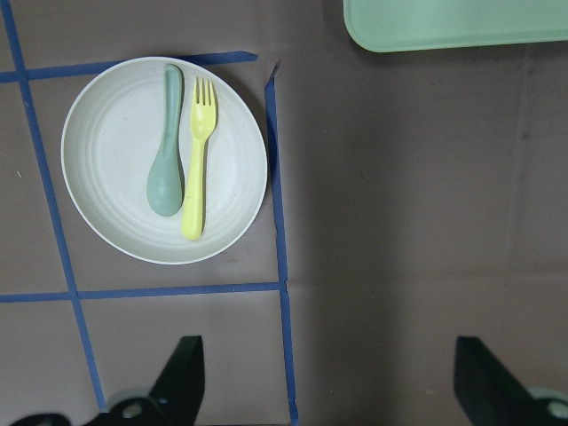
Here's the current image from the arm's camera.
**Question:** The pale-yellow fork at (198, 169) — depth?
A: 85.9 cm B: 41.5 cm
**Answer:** B

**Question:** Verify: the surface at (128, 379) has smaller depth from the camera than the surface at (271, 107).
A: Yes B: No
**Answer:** B

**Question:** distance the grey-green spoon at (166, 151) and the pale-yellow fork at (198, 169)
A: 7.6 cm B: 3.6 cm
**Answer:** B

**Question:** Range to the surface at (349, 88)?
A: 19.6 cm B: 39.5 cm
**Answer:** B

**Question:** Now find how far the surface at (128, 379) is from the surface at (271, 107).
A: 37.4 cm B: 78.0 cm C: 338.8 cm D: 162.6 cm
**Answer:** A

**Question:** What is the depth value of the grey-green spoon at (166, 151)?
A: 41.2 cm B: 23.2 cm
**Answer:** A

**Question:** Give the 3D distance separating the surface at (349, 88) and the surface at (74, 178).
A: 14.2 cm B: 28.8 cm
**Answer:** B

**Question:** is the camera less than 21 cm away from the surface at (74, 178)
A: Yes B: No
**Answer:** B

